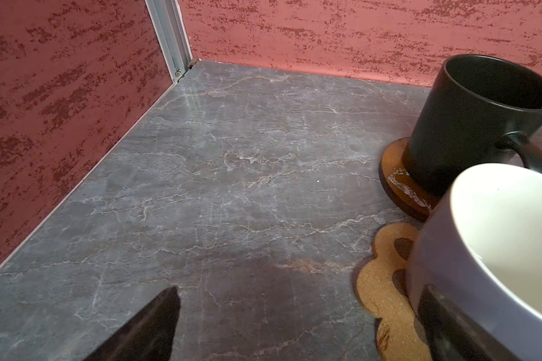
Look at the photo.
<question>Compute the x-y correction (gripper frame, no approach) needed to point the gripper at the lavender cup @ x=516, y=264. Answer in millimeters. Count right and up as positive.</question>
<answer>141, -38</answer>
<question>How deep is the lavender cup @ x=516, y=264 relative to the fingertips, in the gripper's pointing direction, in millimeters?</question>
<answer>48</answer>
